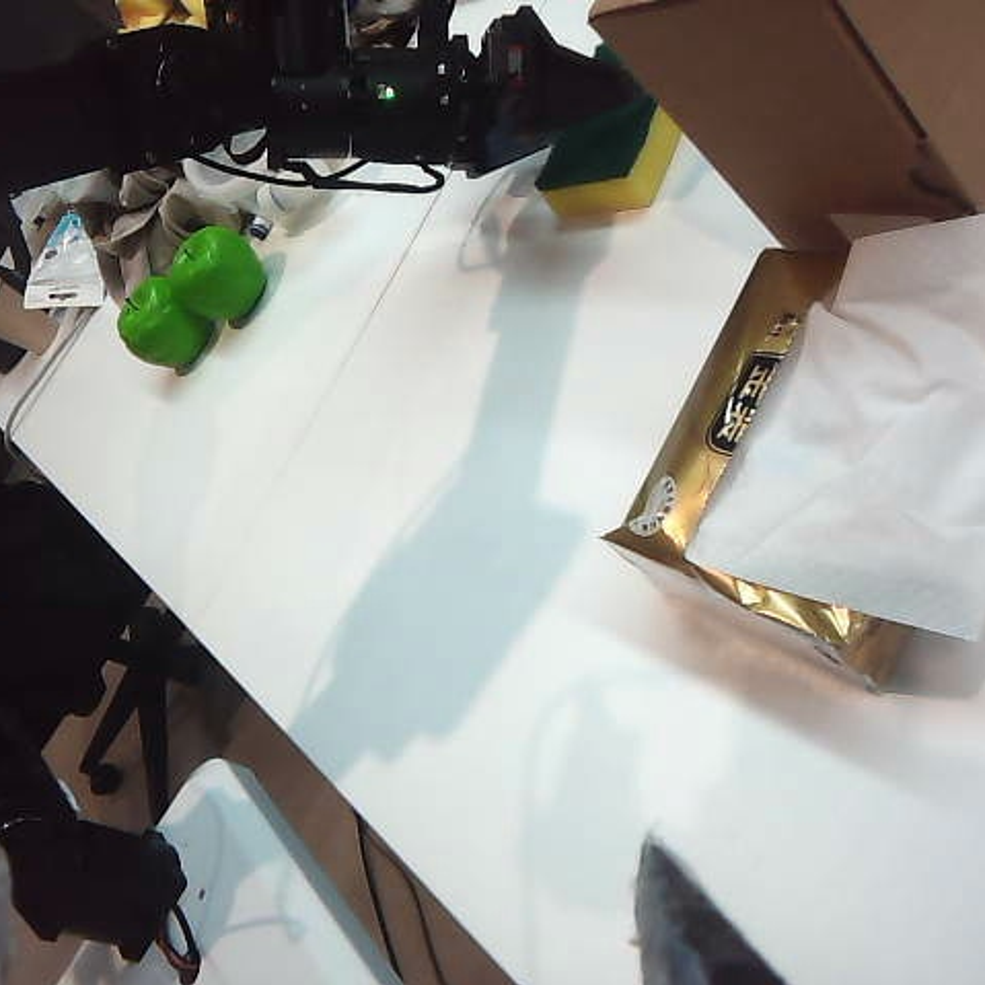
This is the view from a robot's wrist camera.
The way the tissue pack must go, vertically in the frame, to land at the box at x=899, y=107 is up.
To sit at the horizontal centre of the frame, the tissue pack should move left.
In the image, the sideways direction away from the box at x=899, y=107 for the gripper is left.
